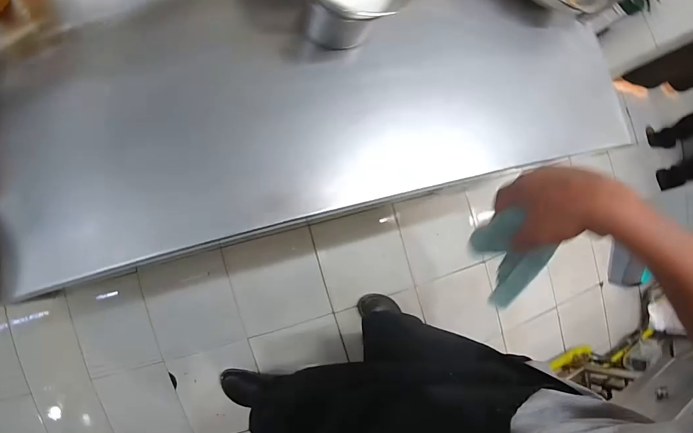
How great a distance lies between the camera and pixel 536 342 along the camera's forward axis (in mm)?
1465

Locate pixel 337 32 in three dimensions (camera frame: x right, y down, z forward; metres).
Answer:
(-0.021, -0.253, 0.524)

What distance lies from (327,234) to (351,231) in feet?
0.274

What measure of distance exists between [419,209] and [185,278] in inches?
32.14

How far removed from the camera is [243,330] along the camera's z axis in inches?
47.13

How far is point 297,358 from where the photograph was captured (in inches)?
48.87

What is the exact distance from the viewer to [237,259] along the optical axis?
122.4 cm

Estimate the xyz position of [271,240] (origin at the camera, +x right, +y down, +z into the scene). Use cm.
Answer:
(-23.6, 7.3, 126.0)

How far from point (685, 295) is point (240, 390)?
1071 millimetres

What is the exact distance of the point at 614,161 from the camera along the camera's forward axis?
1.674 m

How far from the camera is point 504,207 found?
0.429 meters

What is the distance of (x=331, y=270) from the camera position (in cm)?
130.2

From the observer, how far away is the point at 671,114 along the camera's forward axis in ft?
6.042

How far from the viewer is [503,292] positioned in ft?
1.505

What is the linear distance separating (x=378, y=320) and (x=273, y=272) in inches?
18.40

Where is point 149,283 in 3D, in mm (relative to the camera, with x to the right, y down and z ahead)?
(-621, 202, 1148)
